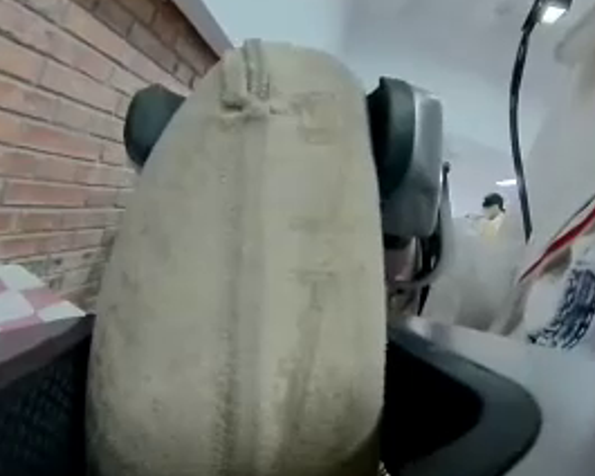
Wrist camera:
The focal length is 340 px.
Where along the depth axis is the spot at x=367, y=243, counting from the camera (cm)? 8.6
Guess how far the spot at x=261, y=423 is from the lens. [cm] 7.7
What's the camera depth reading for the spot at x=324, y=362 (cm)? 7.9
